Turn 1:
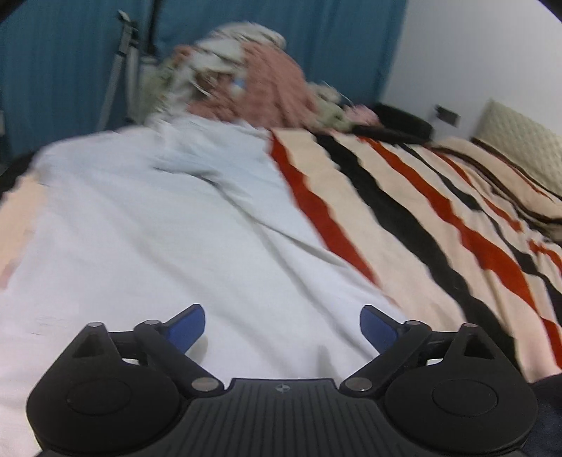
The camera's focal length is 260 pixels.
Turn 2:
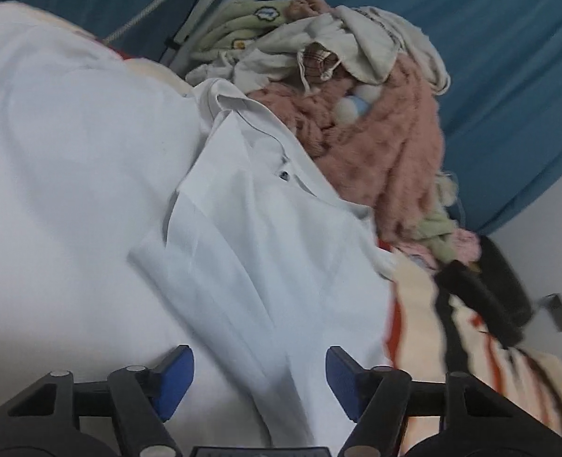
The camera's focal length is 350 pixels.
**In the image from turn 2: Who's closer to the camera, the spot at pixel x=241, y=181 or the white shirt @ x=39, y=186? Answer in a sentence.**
The white shirt @ x=39, y=186 is nearer.

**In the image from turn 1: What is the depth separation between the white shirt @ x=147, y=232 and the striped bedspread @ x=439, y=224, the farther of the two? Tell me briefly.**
Close to 219 millimeters.

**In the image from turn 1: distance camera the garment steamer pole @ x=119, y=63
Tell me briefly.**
873 millimeters.

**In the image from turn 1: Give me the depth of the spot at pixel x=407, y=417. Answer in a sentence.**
The depth is 45 millimeters.

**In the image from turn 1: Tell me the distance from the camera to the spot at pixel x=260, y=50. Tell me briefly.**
929 millimeters or so.

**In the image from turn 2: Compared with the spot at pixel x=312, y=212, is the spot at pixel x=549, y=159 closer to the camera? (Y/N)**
N.

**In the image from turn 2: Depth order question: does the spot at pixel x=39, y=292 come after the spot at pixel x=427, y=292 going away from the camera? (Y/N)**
N.

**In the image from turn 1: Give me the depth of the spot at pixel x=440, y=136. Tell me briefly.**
Somewhere near 1394 millimeters.

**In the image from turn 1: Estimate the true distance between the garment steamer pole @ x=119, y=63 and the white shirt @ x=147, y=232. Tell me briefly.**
1268 millimeters

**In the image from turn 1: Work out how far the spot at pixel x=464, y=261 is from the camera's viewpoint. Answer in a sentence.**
I'd estimate 412 millimeters.

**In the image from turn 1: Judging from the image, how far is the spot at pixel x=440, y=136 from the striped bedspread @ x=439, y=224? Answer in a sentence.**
It's about 1327 millimeters.

